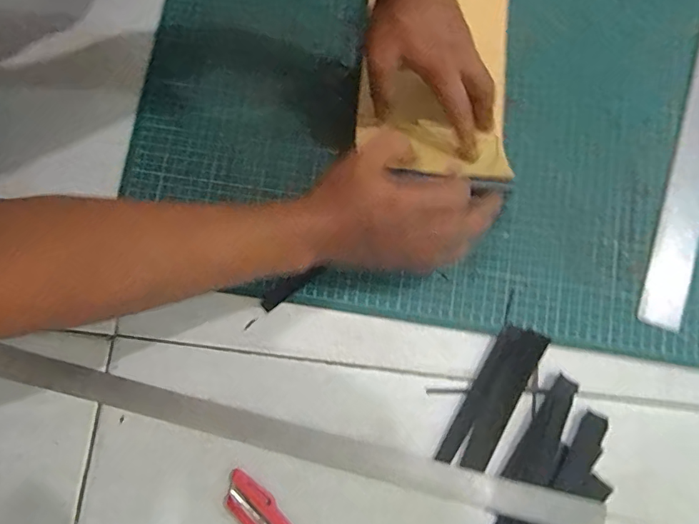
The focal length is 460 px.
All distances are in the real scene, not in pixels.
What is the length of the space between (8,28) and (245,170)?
0.319m

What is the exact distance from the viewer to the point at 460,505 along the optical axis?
1.346 feet

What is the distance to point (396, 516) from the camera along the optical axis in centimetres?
40.6

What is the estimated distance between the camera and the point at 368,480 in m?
0.409

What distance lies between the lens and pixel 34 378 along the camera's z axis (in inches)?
16.35

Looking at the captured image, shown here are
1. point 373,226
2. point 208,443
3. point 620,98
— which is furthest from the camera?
point 620,98

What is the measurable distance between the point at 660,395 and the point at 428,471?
0.747 ft

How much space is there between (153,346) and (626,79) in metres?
0.559

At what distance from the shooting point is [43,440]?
1.331 feet

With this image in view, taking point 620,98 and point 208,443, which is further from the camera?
point 620,98

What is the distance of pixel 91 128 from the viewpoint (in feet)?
1.555

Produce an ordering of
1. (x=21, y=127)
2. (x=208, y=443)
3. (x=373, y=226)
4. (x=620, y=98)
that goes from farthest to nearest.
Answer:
1. (x=620, y=98)
2. (x=21, y=127)
3. (x=208, y=443)
4. (x=373, y=226)

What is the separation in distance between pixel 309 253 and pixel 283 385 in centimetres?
14.3

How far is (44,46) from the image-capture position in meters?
0.502

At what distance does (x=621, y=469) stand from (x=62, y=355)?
0.525 metres

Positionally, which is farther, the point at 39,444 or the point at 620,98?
the point at 620,98

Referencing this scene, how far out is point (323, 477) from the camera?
16.05 inches

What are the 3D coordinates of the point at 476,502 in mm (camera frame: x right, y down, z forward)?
(112, 214, 411)

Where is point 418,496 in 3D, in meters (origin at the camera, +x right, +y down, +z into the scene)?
(0.061, 0.209, 0.410)

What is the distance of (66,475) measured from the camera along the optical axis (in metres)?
0.397

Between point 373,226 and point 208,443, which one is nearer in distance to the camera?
point 373,226

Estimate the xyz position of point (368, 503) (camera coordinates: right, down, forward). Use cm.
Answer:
(1.7, 21.4, 40.5)

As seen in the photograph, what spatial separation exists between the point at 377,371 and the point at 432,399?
0.185ft
